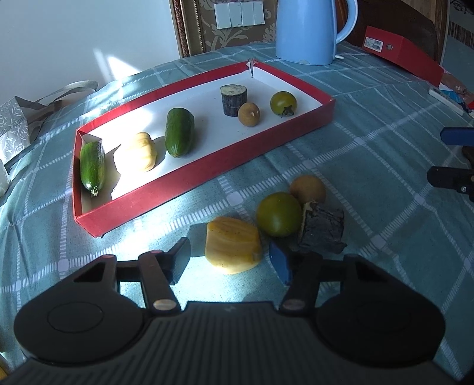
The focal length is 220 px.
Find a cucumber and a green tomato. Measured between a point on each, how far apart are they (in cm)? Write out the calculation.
Cucumber: pixel (180, 120), depth ≈ 23.0 cm
Green tomato: pixel (283, 104), depth ≈ 25.5 cm
Gap in the image plane ≈ 12.5 cm
Depth gap = 25.5 - 23.0 = 2.5 cm
Distance = sqrt(gap in the image plane^2 + depth gap^2) = sqrt(12.5^2 + 2.5^2) = 12.7 cm
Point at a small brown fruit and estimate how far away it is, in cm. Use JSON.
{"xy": [249, 112], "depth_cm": 25.0}
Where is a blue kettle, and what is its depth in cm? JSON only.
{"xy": [308, 36], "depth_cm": 38.8}
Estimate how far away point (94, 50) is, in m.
0.491
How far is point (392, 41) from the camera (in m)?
0.407
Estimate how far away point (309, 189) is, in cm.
17.0
